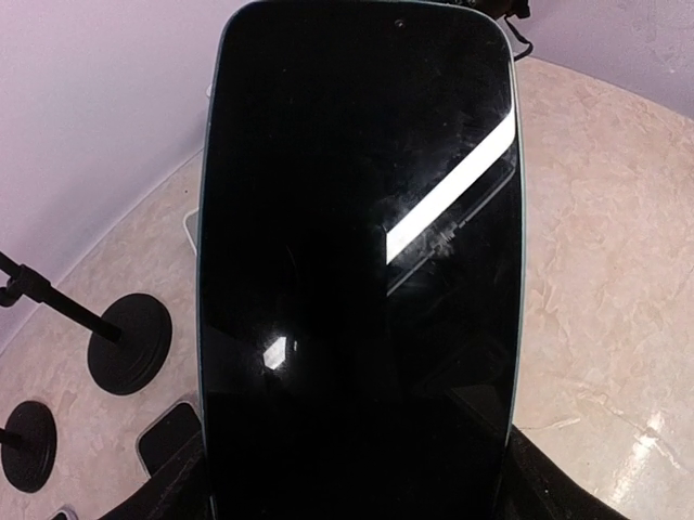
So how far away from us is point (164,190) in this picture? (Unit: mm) About 493 mm
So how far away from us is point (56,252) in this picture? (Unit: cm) About 44.7 cm
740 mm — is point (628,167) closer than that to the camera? Yes
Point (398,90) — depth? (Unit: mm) About 76 mm
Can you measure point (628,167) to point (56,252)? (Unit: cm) About 74.3 cm
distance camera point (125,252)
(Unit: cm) About 43.9 cm
